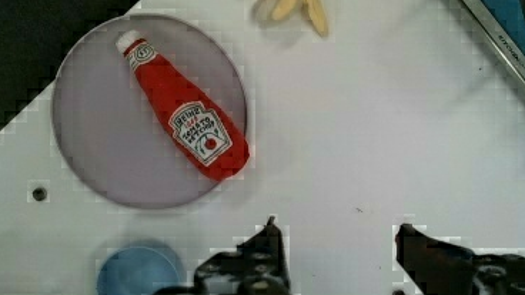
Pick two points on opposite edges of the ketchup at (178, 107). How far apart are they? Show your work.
Physical span ≈ 20.7 cm
Edges: (117, 46), (239, 168)
Apparent span = √((239 - 117)² + (168 - 46)²) = 173 px
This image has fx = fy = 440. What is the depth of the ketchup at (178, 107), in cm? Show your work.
Distance = focal length × physical span / apparent span = 440 × 20.7 / 173 = 52.6 cm
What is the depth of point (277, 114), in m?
0.546
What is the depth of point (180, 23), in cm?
53.6
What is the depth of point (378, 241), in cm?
55.6
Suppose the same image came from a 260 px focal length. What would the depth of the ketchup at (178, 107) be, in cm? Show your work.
Distance = focal length × physical span / apparent span = 260 × 20.7 / 173 = 31.1 cm
